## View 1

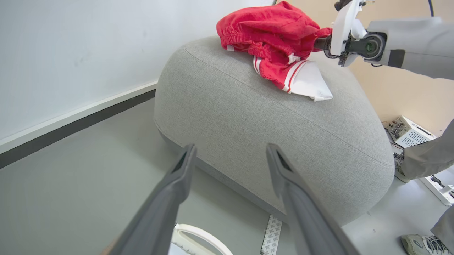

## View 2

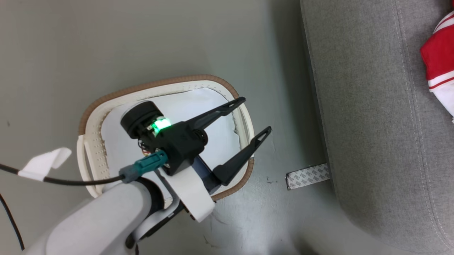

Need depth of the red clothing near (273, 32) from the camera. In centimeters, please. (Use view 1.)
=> 33.7 centimetres.
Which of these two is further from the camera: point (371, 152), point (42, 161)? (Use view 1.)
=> Point (42, 161).
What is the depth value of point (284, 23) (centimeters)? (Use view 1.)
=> 32.9 centimetres.
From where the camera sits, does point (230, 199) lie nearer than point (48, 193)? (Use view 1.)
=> No.
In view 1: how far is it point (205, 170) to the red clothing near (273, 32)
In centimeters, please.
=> 36.6 centimetres.
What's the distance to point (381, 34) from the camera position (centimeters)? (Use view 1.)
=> 28.7 centimetres.
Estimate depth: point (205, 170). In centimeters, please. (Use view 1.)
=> 47.7 centimetres.
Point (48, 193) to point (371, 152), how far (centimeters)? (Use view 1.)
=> 68.3 centimetres.
